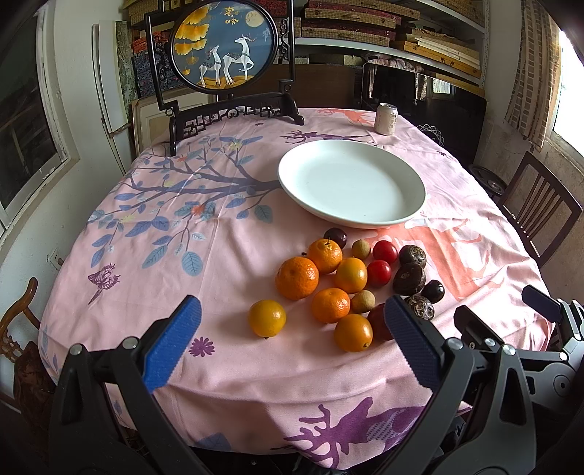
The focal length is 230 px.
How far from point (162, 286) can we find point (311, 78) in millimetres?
1274

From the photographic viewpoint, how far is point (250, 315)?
196 millimetres

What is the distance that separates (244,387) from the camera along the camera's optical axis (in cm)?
14.4

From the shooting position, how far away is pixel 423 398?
137 mm

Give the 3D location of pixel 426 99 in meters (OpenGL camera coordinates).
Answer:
(1.610, 1.584, -1.981)

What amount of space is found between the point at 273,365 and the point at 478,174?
1.58 metres

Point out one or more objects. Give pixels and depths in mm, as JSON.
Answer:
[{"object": "white plate", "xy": [412, 216], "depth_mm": 279}, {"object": "fruits", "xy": [343, 277], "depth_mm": 227}]

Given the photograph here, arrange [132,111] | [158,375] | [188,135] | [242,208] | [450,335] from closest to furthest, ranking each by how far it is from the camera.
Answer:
[158,375] < [450,335] < [242,208] < [188,135] < [132,111]

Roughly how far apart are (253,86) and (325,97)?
0.42 metres

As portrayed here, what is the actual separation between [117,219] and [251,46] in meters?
0.55

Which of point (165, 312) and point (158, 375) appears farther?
point (165, 312)

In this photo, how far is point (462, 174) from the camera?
0.42 metres

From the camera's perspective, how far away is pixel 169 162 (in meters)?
0.48

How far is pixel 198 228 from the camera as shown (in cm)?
30.9

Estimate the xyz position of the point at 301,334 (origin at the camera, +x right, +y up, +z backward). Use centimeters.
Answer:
(1.0, -10.1, -20.5)

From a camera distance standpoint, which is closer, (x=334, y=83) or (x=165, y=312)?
(x=165, y=312)

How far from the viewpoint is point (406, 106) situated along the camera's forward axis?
1106mm

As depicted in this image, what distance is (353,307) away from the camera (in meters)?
0.21
